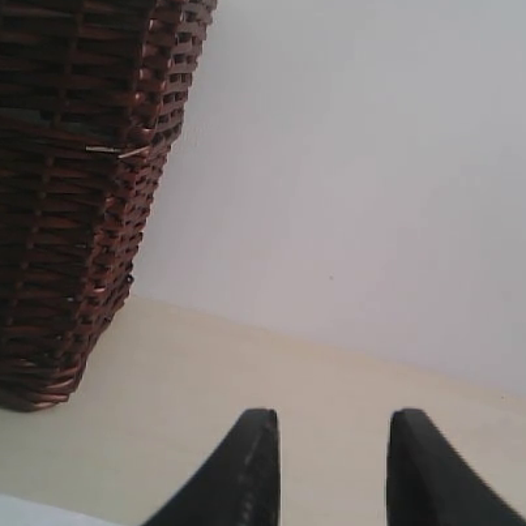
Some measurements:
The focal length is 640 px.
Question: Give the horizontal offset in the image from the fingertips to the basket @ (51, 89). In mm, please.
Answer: Left 162 mm.

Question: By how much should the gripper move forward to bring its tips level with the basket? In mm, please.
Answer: About 300 mm.

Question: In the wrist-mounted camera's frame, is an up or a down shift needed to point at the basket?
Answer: Up.

